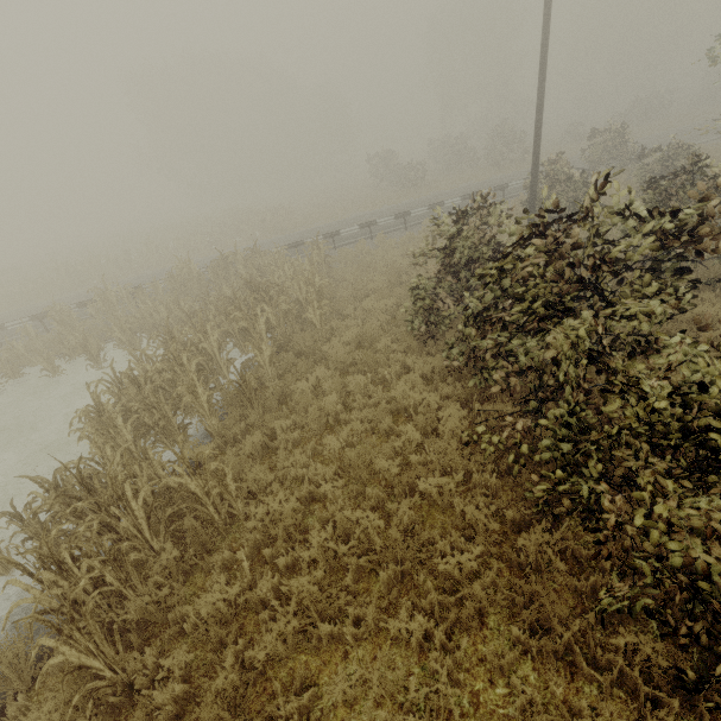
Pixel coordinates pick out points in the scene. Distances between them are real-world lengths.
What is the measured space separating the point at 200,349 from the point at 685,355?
31.2ft

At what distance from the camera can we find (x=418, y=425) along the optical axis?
6.86m

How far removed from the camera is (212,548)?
5.76 meters

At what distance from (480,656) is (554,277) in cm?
429

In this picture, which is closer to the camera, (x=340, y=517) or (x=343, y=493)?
(x=340, y=517)

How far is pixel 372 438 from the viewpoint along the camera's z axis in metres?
7.21

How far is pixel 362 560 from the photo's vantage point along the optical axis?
4950mm

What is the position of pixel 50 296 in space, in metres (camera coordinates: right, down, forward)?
(-20.28, -4.20, 24.50)

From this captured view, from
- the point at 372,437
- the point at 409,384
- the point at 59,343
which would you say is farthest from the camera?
the point at 59,343

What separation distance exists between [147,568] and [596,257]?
7.00 metres

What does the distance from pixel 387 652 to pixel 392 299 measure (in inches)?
348

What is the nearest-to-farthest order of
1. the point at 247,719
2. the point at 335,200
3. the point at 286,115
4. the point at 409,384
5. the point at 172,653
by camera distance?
the point at 247,719
the point at 172,653
the point at 409,384
the point at 335,200
the point at 286,115

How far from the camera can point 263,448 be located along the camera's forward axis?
757 centimetres

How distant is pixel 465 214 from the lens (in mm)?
8851

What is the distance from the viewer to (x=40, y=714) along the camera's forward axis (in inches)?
149

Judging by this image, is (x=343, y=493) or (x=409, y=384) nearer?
(x=343, y=493)

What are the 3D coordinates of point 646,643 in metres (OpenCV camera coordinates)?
(2.88, 2.84, 3.91)

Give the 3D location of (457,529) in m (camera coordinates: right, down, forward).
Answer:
(1.36, 2.35, 5.36)

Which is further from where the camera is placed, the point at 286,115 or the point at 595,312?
the point at 286,115

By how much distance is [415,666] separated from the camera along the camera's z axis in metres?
4.11

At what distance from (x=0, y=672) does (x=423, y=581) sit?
18.5ft
